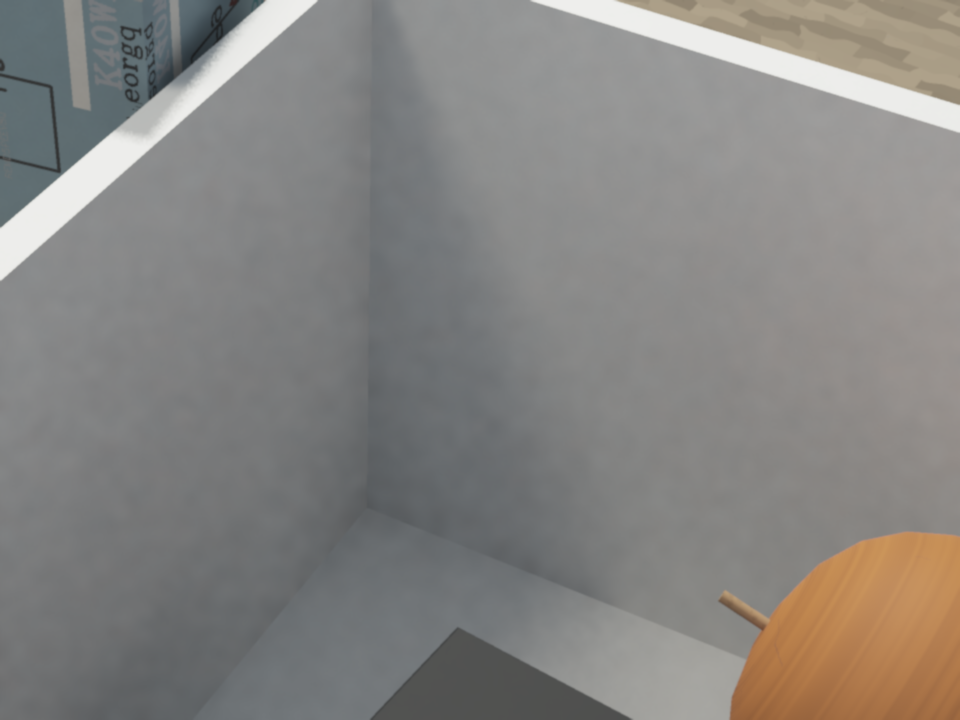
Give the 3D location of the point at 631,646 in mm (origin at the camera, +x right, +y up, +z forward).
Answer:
(38, -71, 567)

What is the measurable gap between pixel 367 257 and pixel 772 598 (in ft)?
0.417

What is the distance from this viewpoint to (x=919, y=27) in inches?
83.81

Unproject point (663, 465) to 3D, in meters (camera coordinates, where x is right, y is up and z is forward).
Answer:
(0.043, -0.025, 0.540)

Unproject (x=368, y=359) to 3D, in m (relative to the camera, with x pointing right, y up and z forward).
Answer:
(-0.028, 0.000, 0.568)

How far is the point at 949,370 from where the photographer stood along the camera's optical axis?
48.4 centimetres

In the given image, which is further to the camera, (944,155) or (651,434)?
(651,434)

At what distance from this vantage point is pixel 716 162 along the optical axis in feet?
1.580

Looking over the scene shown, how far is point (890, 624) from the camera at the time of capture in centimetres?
40.3

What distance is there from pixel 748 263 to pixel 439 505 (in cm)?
13.0

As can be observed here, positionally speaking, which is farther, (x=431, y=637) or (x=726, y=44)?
(x=431, y=637)

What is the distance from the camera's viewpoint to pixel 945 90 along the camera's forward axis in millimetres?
2049

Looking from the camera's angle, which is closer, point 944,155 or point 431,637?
point 944,155

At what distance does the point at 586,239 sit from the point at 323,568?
0.412ft

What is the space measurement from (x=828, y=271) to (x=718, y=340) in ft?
0.118

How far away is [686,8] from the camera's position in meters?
2.138

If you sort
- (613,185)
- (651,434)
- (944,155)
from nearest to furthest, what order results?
(944,155) < (613,185) < (651,434)

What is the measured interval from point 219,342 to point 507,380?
0.087 metres

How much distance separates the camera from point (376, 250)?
0.544 meters

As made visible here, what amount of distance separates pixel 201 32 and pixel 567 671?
0.187m

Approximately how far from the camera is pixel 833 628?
408 millimetres

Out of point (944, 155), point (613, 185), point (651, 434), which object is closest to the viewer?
point (944, 155)

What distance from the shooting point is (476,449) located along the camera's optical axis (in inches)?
22.36
